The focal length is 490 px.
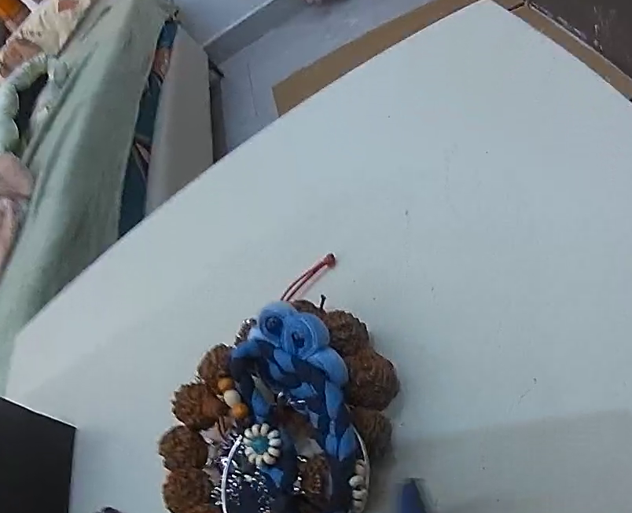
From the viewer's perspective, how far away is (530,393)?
0.127 metres

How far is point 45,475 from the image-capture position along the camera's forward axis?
0.702 ft

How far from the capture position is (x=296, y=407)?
0.144 metres

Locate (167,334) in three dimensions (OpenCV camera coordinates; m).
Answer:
(-0.077, 0.038, 0.240)

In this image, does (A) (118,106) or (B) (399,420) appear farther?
(A) (118,106)

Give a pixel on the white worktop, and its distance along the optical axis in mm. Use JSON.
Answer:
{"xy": [603, 270], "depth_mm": 133}

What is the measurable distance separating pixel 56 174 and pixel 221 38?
124.0cm

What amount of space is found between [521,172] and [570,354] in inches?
2.97

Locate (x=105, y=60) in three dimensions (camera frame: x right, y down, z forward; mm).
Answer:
(-430, -434, 891)

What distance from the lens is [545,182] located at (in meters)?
0.162

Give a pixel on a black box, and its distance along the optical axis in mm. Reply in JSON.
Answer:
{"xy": [12, 504], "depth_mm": 187}

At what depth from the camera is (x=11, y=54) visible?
143.6cm

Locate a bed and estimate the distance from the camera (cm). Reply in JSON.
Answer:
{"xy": [53, 143], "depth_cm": 68.4}

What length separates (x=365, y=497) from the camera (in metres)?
0.125

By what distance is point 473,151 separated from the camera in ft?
0.623

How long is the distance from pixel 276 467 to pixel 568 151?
0.154 metres

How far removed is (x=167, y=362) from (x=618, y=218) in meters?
0.206

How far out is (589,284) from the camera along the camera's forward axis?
13.3 centimetres

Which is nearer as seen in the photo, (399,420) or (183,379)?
(399,420)

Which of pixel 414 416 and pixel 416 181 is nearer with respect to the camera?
pixel 414 416
